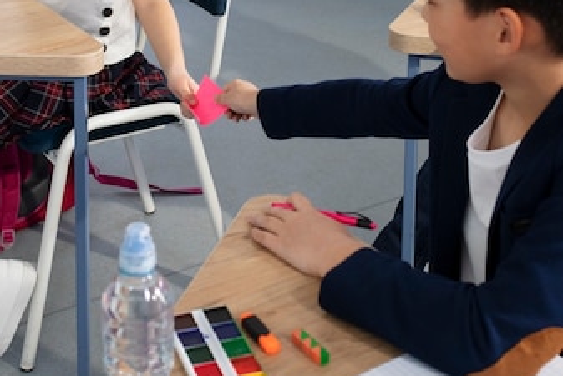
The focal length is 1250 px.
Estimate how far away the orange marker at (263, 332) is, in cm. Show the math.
Edge pixels: (242, 315), (277, 353)
Real span across the line of sight: about 4.9 cm
Span in the image = sqrt((277 - 242)^2 + (353 - 315)^2) = 52 px
Depth = focal length * real span / span in the image = 1250 * 4.9 / 52 = 117.8 cm
